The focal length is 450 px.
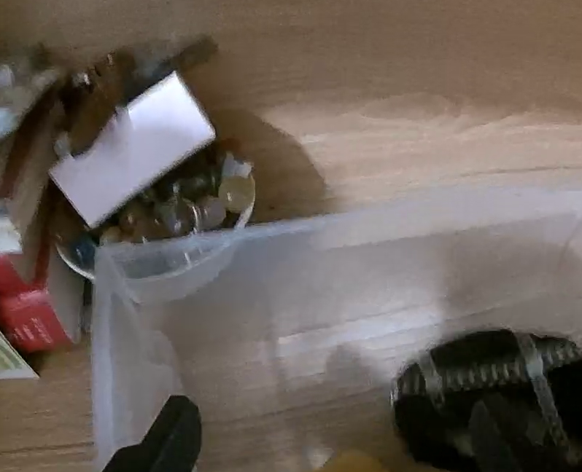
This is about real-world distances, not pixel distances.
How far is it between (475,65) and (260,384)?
24.0 centimetres

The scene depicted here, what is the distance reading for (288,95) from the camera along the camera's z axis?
0.858 ft

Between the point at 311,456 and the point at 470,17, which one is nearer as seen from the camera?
the point at 311,456

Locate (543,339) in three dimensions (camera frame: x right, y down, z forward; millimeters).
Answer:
(112, 44, 172)

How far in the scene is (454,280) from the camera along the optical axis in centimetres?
23.2

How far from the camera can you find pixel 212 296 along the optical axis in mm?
195

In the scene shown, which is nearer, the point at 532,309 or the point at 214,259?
the point at 214,259

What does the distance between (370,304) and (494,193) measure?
0.084 meters

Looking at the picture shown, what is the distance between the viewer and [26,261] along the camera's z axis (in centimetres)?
17.3

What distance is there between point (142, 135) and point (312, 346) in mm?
130

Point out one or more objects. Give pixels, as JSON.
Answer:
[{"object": "clear bin", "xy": [133, 327]}]

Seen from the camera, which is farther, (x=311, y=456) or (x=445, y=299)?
(x=445, y=299)

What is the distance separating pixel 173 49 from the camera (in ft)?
0.736

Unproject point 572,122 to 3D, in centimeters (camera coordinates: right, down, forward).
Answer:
(23.2, -10.3, 31.6)

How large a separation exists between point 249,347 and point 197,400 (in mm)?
39

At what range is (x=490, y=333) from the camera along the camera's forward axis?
0.181 meters

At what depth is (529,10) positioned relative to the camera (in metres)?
0.243

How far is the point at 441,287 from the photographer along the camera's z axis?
0.764 ft
